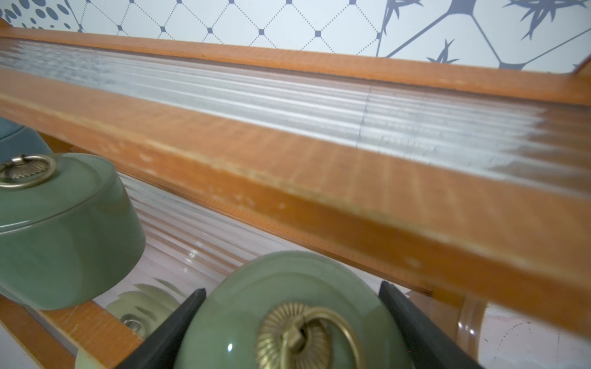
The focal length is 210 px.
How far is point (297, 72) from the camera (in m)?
0.106
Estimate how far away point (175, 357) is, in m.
0.071
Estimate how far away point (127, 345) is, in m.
0.129
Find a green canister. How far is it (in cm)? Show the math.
Location: (72, 239)
Edges: (72, 153), (72, 305)
Apparent size = 305 − 153 = 152 px
Physical size ≈ 9.5 cm
Depth = focal length × physical size ÷ apparent size = 210 × 9.5 ÷ 152 = 13.1 cm
